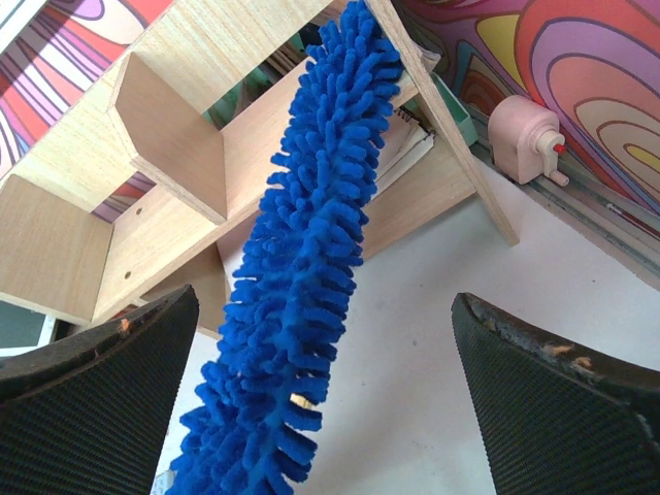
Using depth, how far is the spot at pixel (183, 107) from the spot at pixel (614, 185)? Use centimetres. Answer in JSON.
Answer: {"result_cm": 46.8}
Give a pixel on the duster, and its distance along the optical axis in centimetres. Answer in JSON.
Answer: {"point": [309, 258], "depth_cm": 24.5}
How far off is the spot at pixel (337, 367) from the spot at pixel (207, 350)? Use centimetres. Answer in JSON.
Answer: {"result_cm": 26.5}
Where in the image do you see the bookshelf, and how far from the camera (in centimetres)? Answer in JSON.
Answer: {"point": [175, 144], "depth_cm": 33.5}
